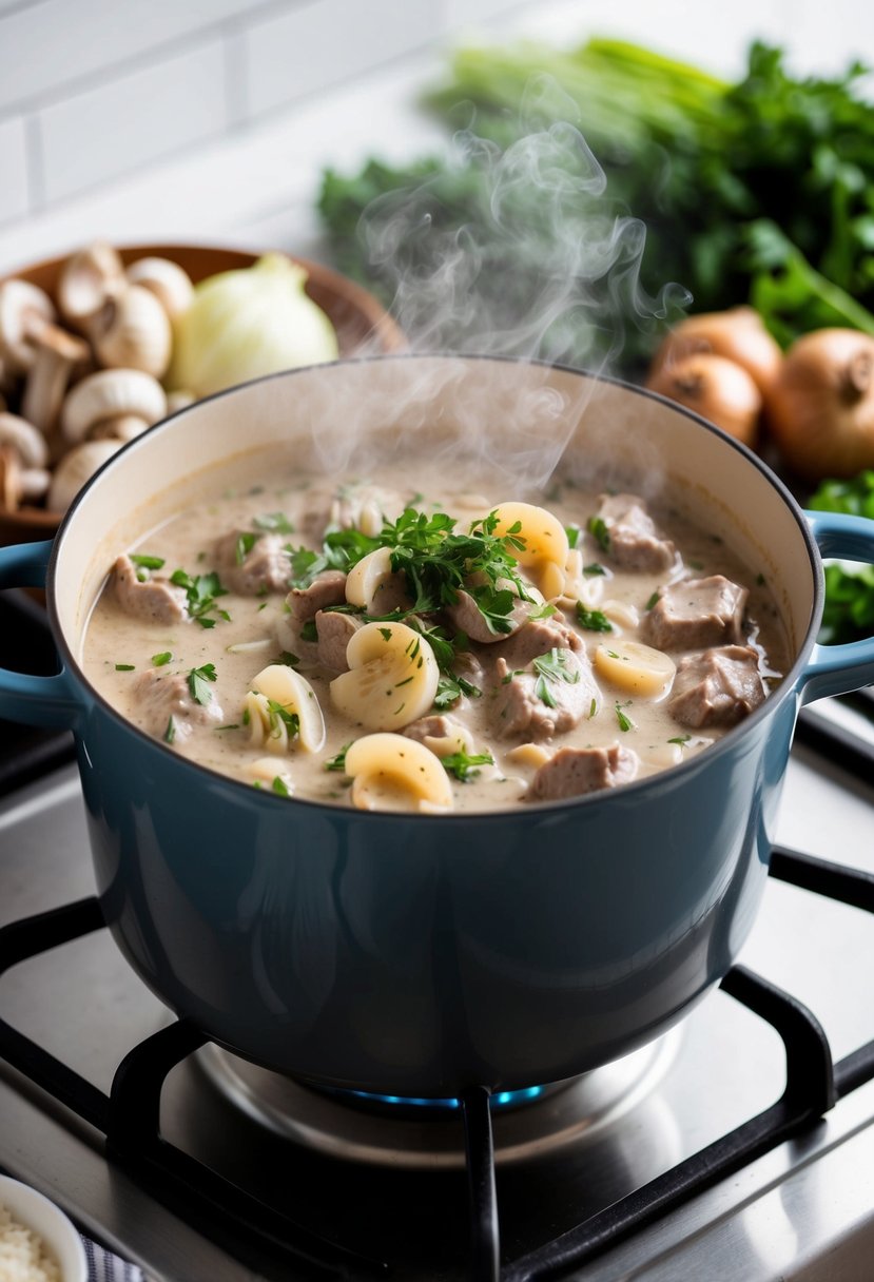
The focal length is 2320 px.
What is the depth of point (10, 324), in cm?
110.1
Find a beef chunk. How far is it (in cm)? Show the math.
Position in the image: (583, 772)
Opposite edges: (528, 789), (638, 758)
Size in pixels = √((638 − 528)² + (789 − 758)²) = 114 px
Actual size ≈ 3.9 cm
Depth = focal length × actual size / size in pixels = 2320 × 3.9 / 114 = 79.4 cm
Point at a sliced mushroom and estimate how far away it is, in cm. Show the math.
Position in the image: (52, 374)
Opposite edges: (36, 426), (64, 330)
Size in pixels = √((64 − 36)² + (426 − 330)²) = 100 px
Actual size ≈ 4.7 cm
Depth = focal length × actual size / size in pixels = 2320 × 4.7 / 100 = 109.0 cm
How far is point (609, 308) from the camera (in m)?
1.171
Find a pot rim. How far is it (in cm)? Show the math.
Position in the image: (494, 813)
Opposite edges: (46, 601), (821, 607)
Size in pixels = √((821 − 46)² + (607 − 601)²) = 775 px
Actual size ≈ 23.9 cm
Depth = focal length × actual size / size in pixels = 2320 × 23.9 / 775 = 71.5 cm
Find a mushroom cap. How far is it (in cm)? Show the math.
Position in the image: (112, 401)
Opposite edges: (60, 414), (161, 387)
Size in pixels = √((161 − 60)² + (414 − 387)²) = 105 px
Actual size ≈ 4.9 cm
Depth = focal length × actual size / size in pixels = 2320 × 4.9 / 105 = 108.3 cm
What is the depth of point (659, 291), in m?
1.232
